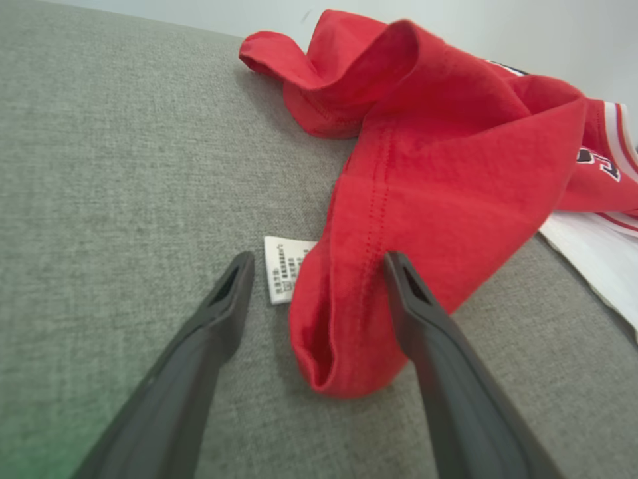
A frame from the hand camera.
**Question:** Has the spot at (272, 121) got more than 40 cm of space between it and the camera?
**Answer:** no

**Question:** Please determine how far apart the spot at (274, 207) and the spot at (294, 271) are. (Unit: centimeters)
**Answer:** 2.8 cm

**Question:** Range to the care label seen at (283, 276)? (Unit: centimeters)
**Answer:** 9.9 cm

**Question:** What's the camera depth reading for the spot at (631, 460)? (Unit: centimeters)
**Answer:** 11.4 cm

**Question:** How far back from the lens is the spot at (294, 271)? (Unit: centimeters)
**Answer:** 10.2 cm

**Question:** Estimate the distance that separates the care label seen at (283, 276) and the spot at (444, 199). (Unit: centimeters)
**Answer:** 7.3 cm

**Question:** Do you think the spot at (364, 273) or the spot at (444, 199) is closer to the camera?
**Answer:** the spot at (364, 273)

